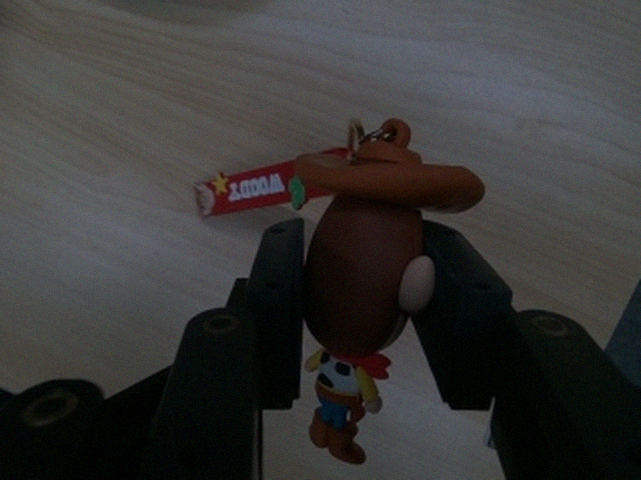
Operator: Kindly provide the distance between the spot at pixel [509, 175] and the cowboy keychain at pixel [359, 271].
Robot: ~164 millimetres
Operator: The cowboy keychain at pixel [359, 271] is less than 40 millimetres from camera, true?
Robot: no
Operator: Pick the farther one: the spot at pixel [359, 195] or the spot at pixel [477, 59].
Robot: the spot at pixel [477, 59]
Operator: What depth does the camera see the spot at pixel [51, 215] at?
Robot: ~232 millimetres
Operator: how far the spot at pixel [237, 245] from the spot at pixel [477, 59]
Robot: ~155 millimetres
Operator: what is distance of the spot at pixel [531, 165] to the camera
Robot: ~220 millimetres
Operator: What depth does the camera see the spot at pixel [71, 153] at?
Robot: ~229 millimetres
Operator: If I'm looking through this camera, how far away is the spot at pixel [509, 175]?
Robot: ~221 millimetres
